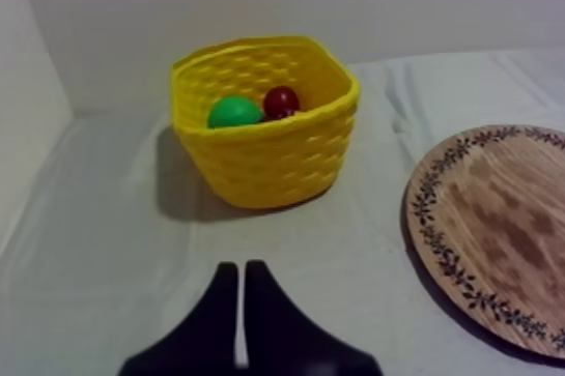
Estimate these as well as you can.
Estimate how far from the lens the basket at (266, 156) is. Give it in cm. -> 37.6 cm
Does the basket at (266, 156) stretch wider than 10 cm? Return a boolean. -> true
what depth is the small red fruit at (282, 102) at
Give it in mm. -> 527 mm
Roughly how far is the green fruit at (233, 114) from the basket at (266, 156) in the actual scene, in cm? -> 11.9 cm
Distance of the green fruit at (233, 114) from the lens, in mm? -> 475 mm
